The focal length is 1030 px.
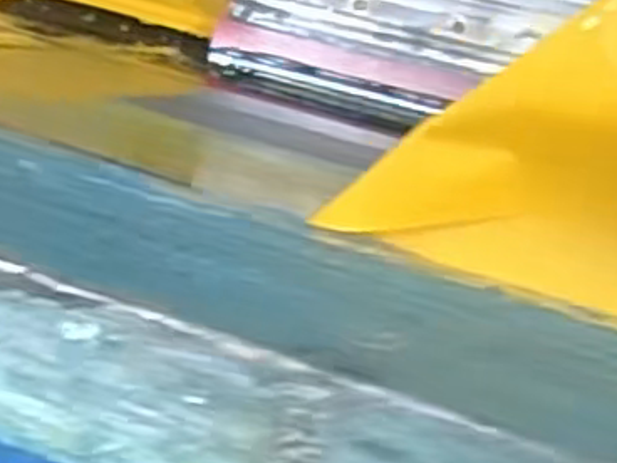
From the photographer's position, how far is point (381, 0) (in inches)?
27.39

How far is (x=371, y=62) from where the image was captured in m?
0.698

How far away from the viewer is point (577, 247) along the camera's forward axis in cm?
10.3

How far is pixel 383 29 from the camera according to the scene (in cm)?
69.6

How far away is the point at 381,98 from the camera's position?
2.182 ft

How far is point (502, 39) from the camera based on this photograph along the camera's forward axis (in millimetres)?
675

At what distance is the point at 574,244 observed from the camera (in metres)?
0.103

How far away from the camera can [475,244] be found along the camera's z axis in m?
0.108

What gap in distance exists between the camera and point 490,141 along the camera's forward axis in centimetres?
9.7
